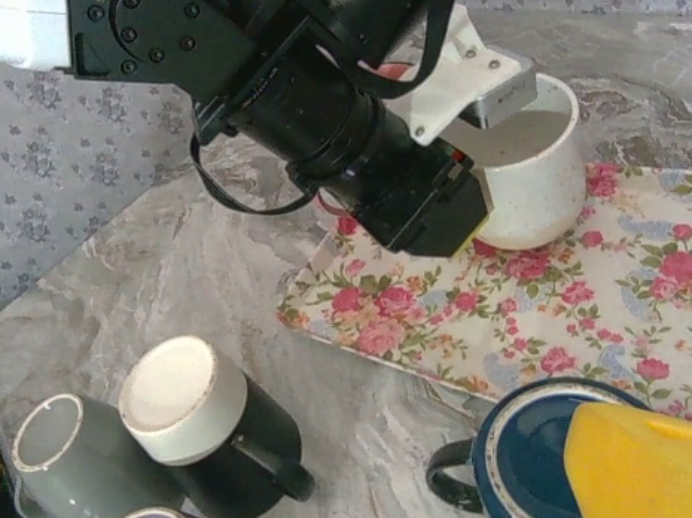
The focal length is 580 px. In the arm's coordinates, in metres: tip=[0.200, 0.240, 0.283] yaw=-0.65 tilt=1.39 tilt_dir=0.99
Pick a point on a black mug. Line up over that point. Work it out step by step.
Black mug: at (229, 433)
Going straight down, the gripper lands: below the picture
Gap right in the picture ≈ -0.113 m
Gap up in the picture ≈ 0.142 m
Picture right, in the arm's axes = (cos(yaw), sin(yaw)) = (cos(-0.65), sin(-0.65)) = (0.796, -0.605)
Picture up, in the arm's axes = (-sin(yaw), cos(yaw)) = (0.605, 0.796)
Move = gap right · picture right + gap up · picture up = -0.113 · (0.796, -0.605) + 0.142 · (0.605, 0.796) = (-0.004, 0.181) m
New position = tip + move = (0.200, 0.240) + (-0.004, 0.181) = (0.196, 0.421) m
Distance to move = √((-0.004)² + 0.181²) = 0.181 m
Lined up already (within 0.02 m)? 0.181 ≥ 0.02, so no
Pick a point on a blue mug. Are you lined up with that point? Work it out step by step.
Blue mug: at (527, 471)
Going straight down, the gripper lands: below the picture
Gap right in the picture ≈ 0.036 m
Gap up in the picture ≈ 0.076 m
Picture right, in the arm's axes = (cos(yaw), sin(yaw)) = (cos(-0.65), sin(-0.65)) = (0.796, -0.605)
Picture up, in the arm's axes = (-sin(yaw), cos(yaw)) = (0.605, 0.796)
Move = gap right · picture right + gap up · picture up = 0.036 · (0.796, -0.605) + 0.076 · (0.605, 0.796) = (0.075, 0.039) m
New position = tip + move = (0.200, 0.240) + (0.075, 0.039) = (0.275, 0.279) m
Distance to move = √(0.075² + 0.039²) = 0.085 m
Lined up (within 0.02 m)? 0.085 ≥ 0.02, so no
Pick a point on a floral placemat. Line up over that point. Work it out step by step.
Floral placemat: at (631, 289)
Going straight down, the gripper lands: below the picture
Gap right in the picture ≈ 0.138 m
Gap up in the picture ≈ 0.212 m
Picture right, in the arm's axes = (cos(yaw), sin(yaw)) = (cos(-0.65), sin(-0.65)) = (0.796, -0.605)
Picture up, in the arm's axes = (-sin(yaw), cos(yaw)) = (0.605, 0.796)
Move = gap right · picture right + gap up · picture up = 0.138 · (0.796, -0.605) + 0.212 · (0.605, 0.796) = (0.238, 0.085) m
New position = tip + move = (0.200, 0.240) + (0.238, 0.085) = (0.438, 0.325) m
Distance to move = √(0.238² + 0.085²) = 0.253 m
Lined up already (within 0.02 m)? 0.253 ≥ 0.02, so no
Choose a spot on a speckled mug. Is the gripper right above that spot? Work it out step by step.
Speckled mug: at (536, 177)
Going straight down, the gripper lands: below the picture
Gap right in the picture ≈ 0.102 m
Gap up in the picture ≈ 0.239 m
Picture right, in the arm's axes = (cos(yaw), sin(yaw)) = (cos(-0.65), sin(-0.65)) = (0.796, -0.605)
Picture up, in the arm's axes = (-sin(yaw), cos(yaw)) = (0.605, 0.796)
Move = gap right · picture right + gap up · picture up = 0.102 · (0.796, -0.605) + 0.239 · (0.605, 0.796) = (0.226, 0.129) m
New position = tip + move = (0.200, 0.240) + (0.226, 0.129) = (0.426, 0.369) m
Distance to move = √(0.226² + 0.129²) = 0.260 m
Lined up (within 0.02 m)? 0.260 ≥ 0.02, so no
